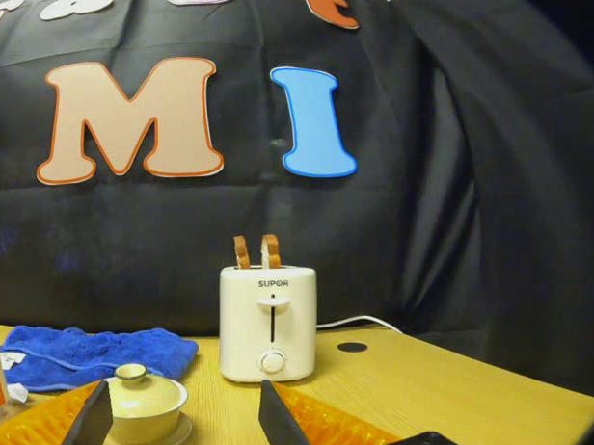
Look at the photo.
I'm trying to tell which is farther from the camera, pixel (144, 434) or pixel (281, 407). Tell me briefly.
I think pixel (144, 434).
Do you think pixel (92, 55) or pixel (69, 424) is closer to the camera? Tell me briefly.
That's pixel (69, 424).
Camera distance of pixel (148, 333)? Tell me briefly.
About 430 mm.
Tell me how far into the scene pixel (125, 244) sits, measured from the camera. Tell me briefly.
It's about 527 mm away.
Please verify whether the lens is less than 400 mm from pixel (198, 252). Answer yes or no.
No.
